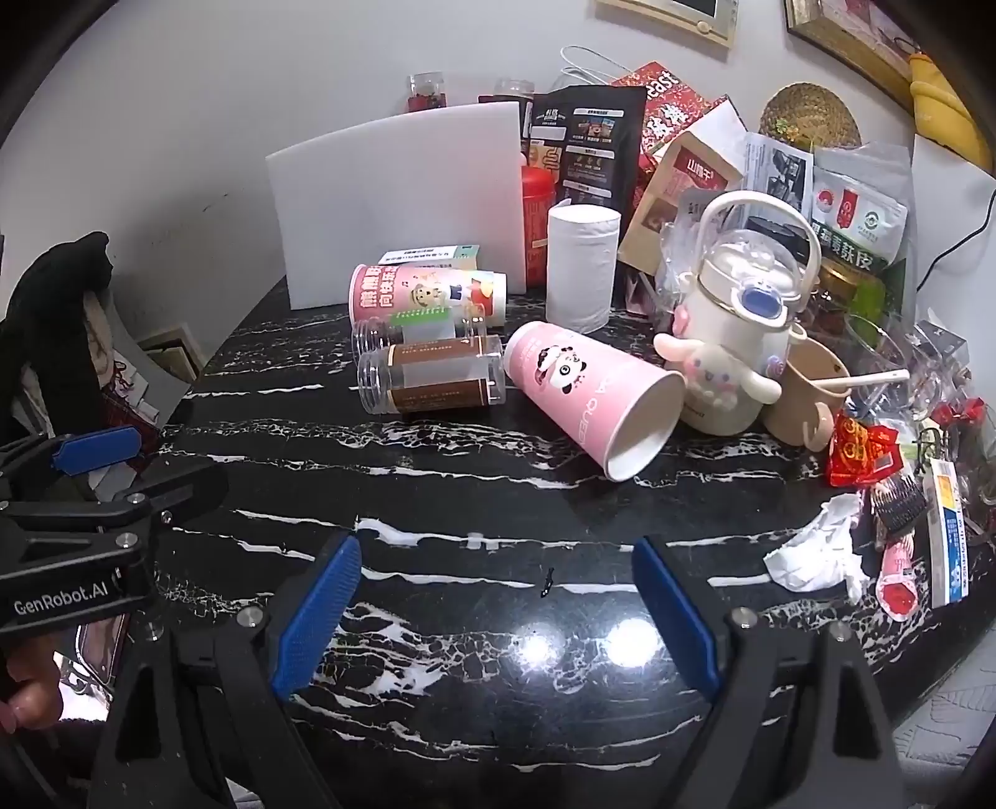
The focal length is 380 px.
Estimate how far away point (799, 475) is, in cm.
26.5
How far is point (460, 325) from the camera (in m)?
0.340
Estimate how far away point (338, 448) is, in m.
0.319
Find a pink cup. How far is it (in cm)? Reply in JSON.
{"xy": [620, 406], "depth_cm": 22.8}
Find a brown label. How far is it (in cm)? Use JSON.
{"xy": [451, 394], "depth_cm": 30.7}
